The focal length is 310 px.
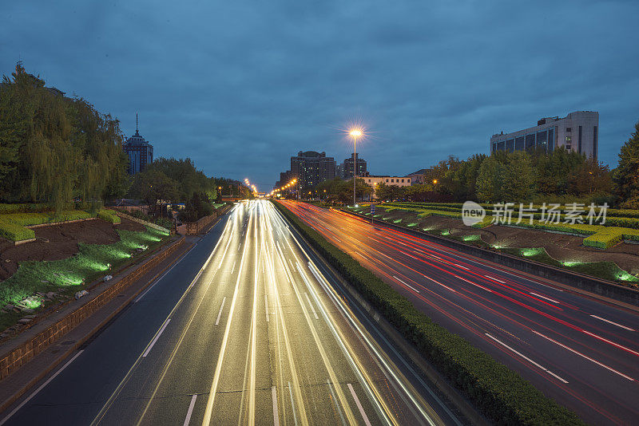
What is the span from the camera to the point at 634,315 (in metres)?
13.9

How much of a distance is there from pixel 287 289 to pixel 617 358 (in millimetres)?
13804

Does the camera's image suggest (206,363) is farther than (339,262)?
No

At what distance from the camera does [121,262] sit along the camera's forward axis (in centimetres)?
2042

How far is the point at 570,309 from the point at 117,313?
21055mm

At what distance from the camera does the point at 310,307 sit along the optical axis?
1466cm

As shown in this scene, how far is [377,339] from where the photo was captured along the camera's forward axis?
1134cm

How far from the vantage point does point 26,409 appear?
24.5 feet

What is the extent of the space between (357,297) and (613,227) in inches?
919

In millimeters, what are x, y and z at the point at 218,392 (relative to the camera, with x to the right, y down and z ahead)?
(-2687, 4789, 8141)

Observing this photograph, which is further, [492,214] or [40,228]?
[492,214]

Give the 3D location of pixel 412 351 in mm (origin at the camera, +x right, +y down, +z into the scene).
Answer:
(3006, 4477, 9891)

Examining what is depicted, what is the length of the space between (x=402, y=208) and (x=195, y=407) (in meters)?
56.8

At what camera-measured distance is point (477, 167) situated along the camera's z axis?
228 ft

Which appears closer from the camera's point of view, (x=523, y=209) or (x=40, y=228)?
(x=40, y=228)

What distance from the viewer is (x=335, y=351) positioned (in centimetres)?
1040

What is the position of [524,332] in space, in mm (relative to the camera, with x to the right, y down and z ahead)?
(8035, 4683, 12008)

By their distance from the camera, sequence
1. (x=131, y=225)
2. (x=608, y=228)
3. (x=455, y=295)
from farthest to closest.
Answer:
(x=131, y=225)
(x=608, y=228)
(x=455, y=295)

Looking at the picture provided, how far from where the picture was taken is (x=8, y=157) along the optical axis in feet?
53.8

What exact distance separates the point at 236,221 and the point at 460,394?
53.0 meters

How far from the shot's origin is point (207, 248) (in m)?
30.7

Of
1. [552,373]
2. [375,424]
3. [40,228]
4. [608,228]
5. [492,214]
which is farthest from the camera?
[492,214]

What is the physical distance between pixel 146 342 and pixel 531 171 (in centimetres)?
5375
